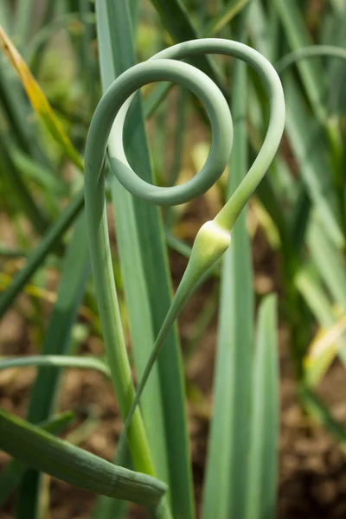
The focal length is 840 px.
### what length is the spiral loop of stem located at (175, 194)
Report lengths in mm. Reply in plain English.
Physically, the spiral loop of stem located at (175, 194) is about 155 millimetres in length.

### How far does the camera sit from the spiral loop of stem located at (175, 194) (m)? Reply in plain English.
The spiral loop of stem located at (175, 194) lies at roughly 0.29 metres from the camera.

